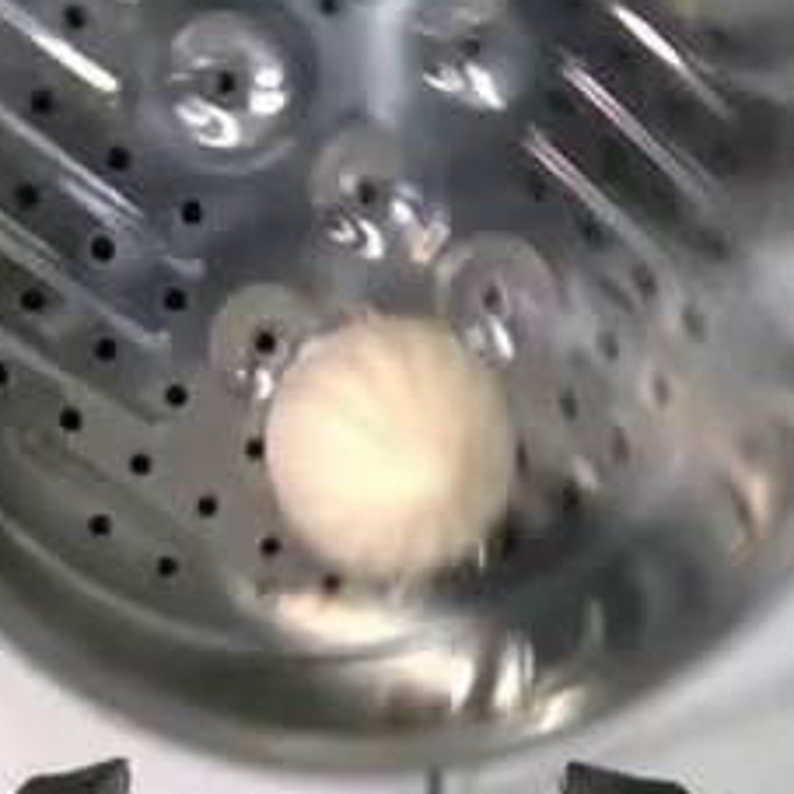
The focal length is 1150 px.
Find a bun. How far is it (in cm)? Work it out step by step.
Location: (383, 445)
Endpoints: (329, 329), (450, 570)
Apparent span = sqrt((450 - 329)**2 + (570 - 329)**2) = 270 px
Real span ~ 8.4 cm
Depth = focal length * real span / apparent span = 1150 * 8.4 / 270 = 35.8 cm
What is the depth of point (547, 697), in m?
0.349
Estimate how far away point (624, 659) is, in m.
0.357
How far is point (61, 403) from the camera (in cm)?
35.9
